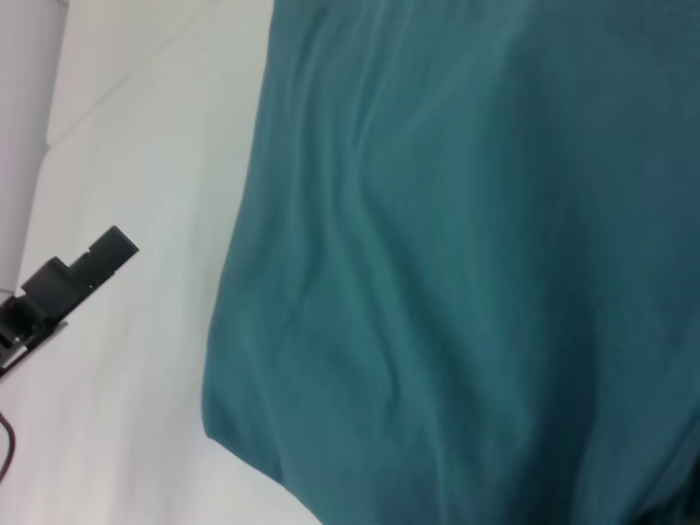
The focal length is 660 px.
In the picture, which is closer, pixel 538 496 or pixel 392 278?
pixel 538 496

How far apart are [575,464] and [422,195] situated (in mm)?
90

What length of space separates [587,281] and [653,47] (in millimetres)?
61

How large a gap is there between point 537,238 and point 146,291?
37.0 cm

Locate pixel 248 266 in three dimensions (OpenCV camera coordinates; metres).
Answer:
(-0.048, 0.000, 0.298)

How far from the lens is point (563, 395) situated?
0.568 ft

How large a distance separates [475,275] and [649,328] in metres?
0.047

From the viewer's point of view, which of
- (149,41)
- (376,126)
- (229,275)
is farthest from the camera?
(149,41)

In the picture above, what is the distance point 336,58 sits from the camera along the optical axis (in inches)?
11.39

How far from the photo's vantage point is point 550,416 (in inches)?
6.85

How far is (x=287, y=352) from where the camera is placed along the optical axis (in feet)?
0.842

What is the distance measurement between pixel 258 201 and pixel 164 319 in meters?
0.183

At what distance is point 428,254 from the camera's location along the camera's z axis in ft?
0.674

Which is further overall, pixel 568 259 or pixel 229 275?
pixel 229 275

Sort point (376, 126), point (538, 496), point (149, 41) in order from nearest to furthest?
point (538, 496), point (376, 126), point (149, 41)

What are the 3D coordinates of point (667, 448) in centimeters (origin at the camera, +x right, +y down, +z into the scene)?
(7.5, 4.4, 16.1)

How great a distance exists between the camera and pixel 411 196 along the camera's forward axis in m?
0.215

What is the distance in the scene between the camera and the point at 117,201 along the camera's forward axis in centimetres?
57.5

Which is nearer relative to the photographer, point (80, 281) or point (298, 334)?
point (298, 334)

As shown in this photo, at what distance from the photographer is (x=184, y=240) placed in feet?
1.505

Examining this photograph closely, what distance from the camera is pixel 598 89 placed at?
174mm

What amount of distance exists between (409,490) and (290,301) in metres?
0.094

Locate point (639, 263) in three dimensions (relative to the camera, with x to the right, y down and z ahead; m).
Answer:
(0.071, -0.001, 0.168)
